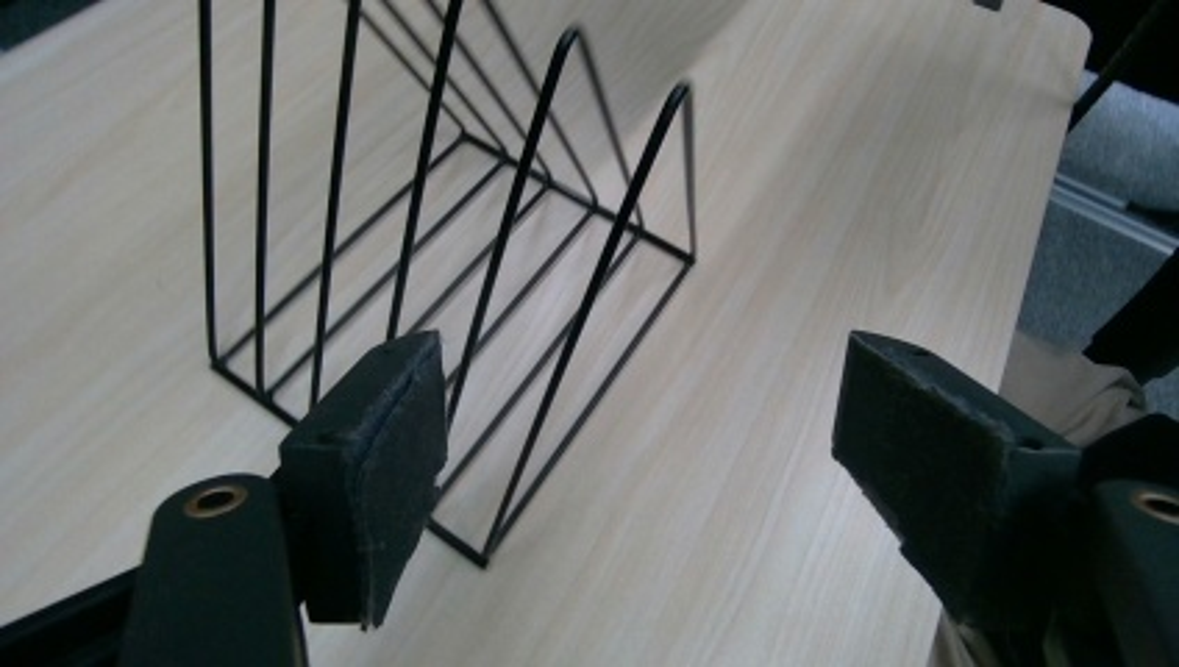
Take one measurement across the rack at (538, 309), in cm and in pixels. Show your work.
Actual size ~ 24.8 cm
Edge pixels: (207, 283), (679, 283)
Size in the image = 679 - 207 = 472 px
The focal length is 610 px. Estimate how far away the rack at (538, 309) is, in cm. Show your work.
Depth = focal length * actual size / size in the image = 610 * 24.8 / 472 = 32.1 cm
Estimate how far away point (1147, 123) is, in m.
1.380
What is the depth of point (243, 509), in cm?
6.4
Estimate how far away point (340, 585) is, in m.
0.071
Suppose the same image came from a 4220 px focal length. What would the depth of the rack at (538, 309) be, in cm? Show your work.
Depth = focal length * actual size / size in the image = 4220 * 24.8 / 472 = 221.7 cm
